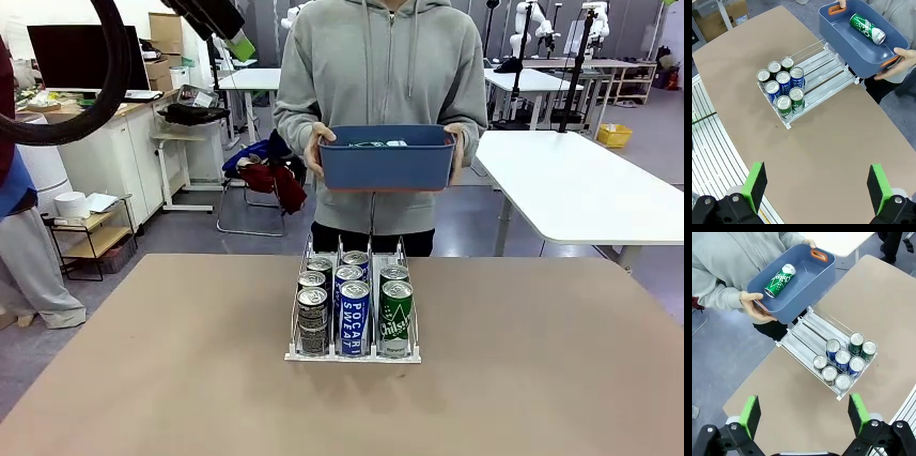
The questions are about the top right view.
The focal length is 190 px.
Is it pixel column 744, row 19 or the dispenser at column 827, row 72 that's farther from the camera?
Pixel column 744, row 19
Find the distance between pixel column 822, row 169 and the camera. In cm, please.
Around 70.4 cm
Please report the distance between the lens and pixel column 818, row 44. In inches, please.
Around 35.7 in
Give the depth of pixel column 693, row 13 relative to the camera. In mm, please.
Around 1711 mm
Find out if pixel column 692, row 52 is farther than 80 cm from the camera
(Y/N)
Y
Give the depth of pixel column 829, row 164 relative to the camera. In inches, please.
Around 27.9 in
